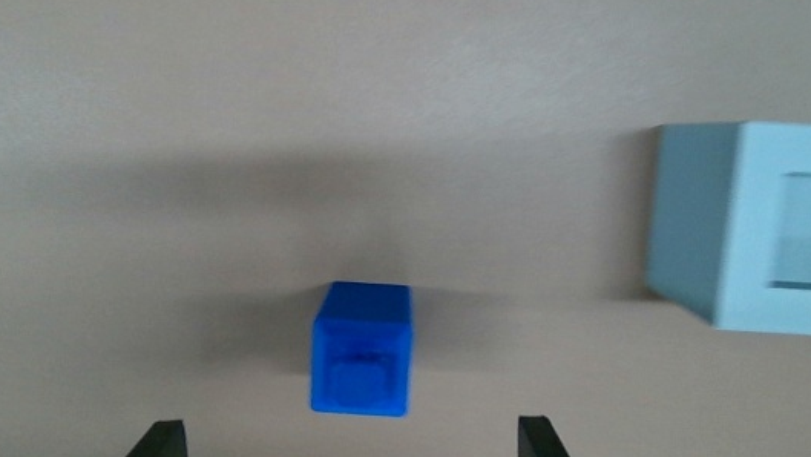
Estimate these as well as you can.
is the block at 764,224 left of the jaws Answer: no
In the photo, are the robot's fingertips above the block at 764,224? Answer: no
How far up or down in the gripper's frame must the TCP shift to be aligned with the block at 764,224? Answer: 3.6 cm up
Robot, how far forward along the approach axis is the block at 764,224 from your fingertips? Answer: 10.2 cm
